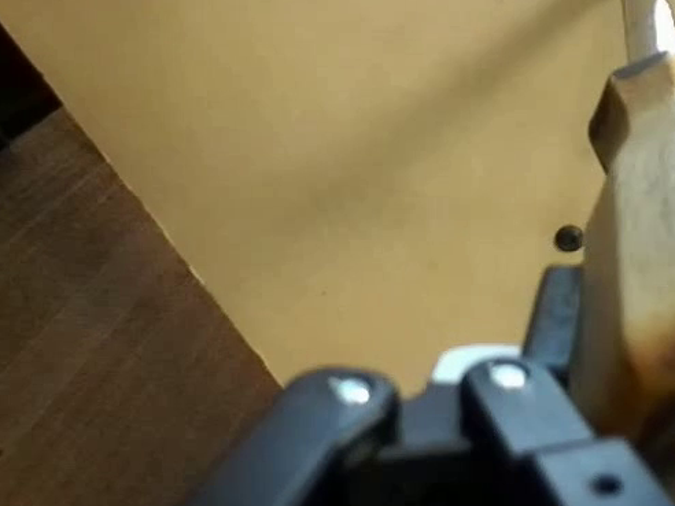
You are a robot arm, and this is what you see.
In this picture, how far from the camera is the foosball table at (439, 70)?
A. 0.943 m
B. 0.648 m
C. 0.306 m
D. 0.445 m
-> D.
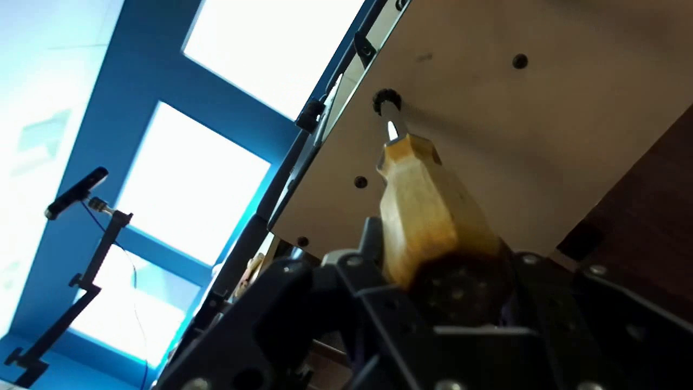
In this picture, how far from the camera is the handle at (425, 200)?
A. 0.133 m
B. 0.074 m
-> A.
